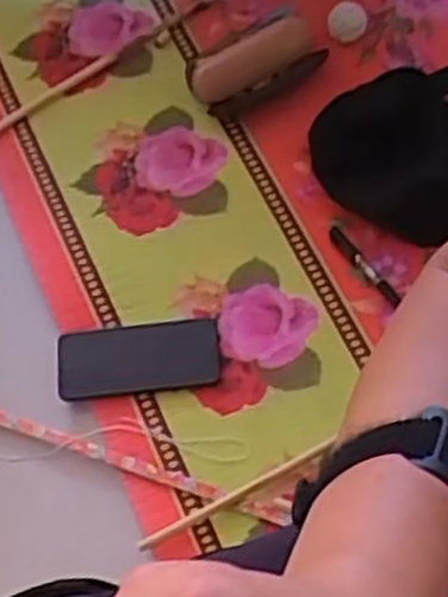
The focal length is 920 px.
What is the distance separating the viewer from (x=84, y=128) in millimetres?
1109

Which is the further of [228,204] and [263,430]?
[228,204]

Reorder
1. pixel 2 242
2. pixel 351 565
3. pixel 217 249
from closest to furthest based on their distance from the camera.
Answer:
pixel 351 565, pixel 217 249, pixel 2 242

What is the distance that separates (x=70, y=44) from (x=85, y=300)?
0.363m

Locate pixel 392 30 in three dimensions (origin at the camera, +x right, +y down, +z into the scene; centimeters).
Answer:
(20.9, -32.6, 117.0)

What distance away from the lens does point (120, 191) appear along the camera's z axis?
106.6 cm

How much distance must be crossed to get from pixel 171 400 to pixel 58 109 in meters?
0.402

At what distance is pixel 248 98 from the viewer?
110.6 cm

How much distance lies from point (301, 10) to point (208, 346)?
1.449 feet

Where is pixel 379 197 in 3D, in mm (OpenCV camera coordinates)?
(164, -106, 984)

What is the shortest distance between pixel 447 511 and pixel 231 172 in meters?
0.797

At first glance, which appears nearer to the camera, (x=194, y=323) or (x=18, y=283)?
(x=194, y=323)

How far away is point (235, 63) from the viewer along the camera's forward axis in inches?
43.60

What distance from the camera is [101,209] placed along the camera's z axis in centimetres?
105.6

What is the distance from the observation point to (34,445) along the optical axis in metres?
0.931

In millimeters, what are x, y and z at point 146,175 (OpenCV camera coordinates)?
(-86, -135, 1074)

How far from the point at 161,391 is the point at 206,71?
39.3 centimetres

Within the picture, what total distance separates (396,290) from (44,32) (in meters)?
0.554

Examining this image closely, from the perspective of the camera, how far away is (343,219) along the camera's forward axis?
3.361 ft

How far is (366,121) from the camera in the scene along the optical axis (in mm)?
1035

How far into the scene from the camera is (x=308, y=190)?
3.409 feet

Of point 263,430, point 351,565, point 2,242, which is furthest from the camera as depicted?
point 2,242
